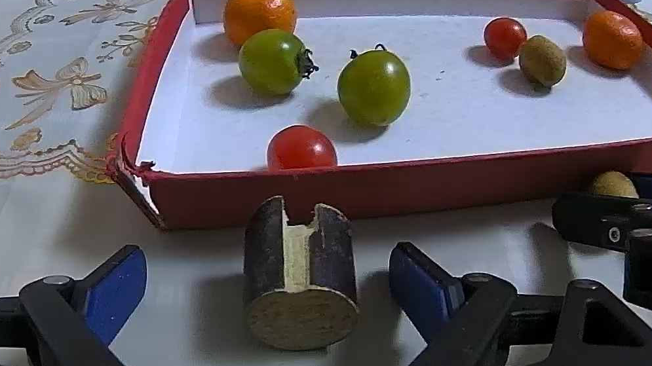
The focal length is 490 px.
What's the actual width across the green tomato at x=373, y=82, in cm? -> 3.3 cm
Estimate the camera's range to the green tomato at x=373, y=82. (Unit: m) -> 0.213 m
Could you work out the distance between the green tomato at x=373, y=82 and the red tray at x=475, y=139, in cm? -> 5.8 cm
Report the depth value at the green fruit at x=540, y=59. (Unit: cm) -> 24.2 cm
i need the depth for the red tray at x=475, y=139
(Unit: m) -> 0.219 m
